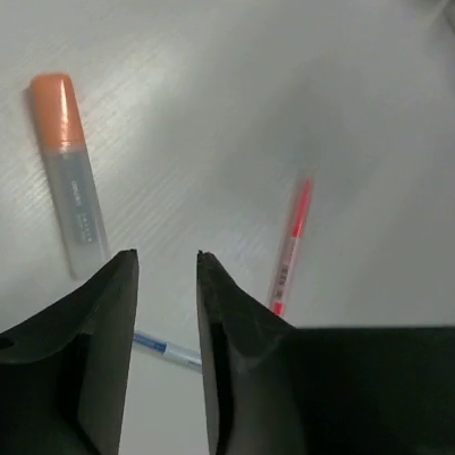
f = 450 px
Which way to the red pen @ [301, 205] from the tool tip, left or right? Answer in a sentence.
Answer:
Relative to my fingers, the red pen @ [301, 205] is on my right.
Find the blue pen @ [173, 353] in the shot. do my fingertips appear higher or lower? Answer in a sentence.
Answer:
In the shot, the fingertips appear higher than the blue pen @ [173, 353].
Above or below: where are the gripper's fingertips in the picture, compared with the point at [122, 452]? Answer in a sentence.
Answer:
The gripper's fingertips appear above the point at [122, 452] in the picture.
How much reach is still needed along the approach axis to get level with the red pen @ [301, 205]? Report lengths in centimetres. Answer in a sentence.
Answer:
The axial distance from the jaws to the red pen @ [301, 205] is 13.2 centimetres.
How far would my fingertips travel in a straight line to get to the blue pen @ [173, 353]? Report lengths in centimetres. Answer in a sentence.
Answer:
The straight-line distance between the gripper tips and the blue pen @ [173, 353] is 15.6 centimetres.
